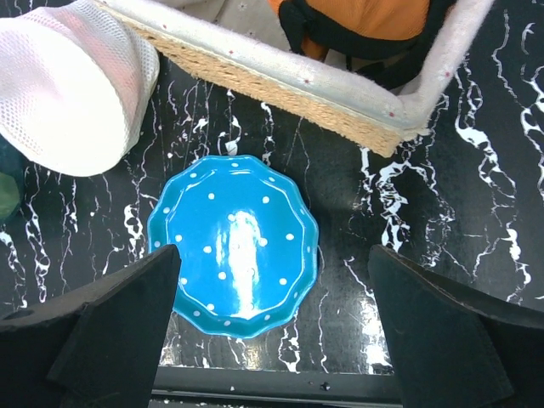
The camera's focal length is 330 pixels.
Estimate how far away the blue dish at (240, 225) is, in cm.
35.0
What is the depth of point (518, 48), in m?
0.302
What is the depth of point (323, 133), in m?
0.350
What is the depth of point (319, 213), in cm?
35.4
